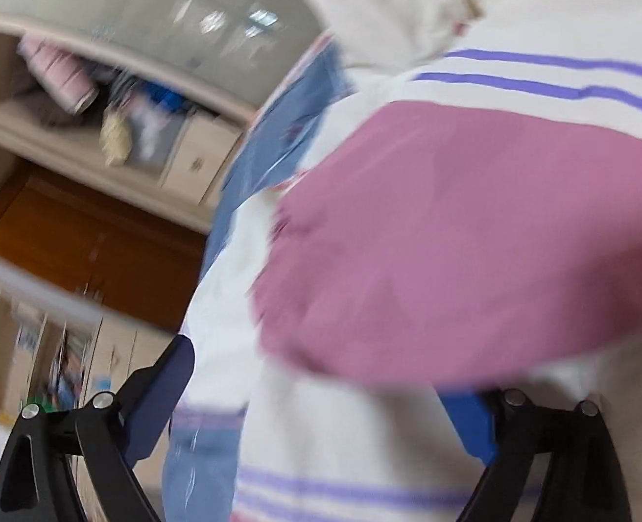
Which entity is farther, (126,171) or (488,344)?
(126,171)

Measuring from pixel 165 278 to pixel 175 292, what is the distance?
0.394 feet

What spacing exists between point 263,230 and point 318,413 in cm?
14.7

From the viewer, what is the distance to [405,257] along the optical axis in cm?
10.8

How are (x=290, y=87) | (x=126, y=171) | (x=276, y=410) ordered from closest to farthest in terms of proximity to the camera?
(x=276, y=410)
(x=290, y=87)
(x=126, y=171)

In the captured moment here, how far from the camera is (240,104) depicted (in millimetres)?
840

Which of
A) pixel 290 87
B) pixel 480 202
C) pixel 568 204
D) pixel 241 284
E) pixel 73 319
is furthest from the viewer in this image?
pixel 73 319

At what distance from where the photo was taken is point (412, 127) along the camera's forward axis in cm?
12.7

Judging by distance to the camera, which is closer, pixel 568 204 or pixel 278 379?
pixel 568 204

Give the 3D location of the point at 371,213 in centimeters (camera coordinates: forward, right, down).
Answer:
(12.8, 2.2, -2.0)

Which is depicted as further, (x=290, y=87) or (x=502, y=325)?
(x=290, y=87)

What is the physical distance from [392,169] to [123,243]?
6.762ft

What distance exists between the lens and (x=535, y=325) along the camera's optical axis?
65 millimetres

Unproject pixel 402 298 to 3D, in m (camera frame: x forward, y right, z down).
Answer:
(0.104, 0.029, 0.013)

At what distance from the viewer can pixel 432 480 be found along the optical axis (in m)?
0.09

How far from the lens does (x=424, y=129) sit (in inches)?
4.77

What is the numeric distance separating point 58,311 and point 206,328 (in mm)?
1744

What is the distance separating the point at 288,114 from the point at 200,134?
671 mm

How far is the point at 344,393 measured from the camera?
14.3 cm

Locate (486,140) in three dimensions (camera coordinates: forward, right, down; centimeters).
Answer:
(9.5, 6.3, -4.5)

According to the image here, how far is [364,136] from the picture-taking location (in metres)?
0.15

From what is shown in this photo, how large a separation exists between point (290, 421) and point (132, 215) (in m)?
2.17

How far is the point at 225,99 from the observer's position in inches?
32.00
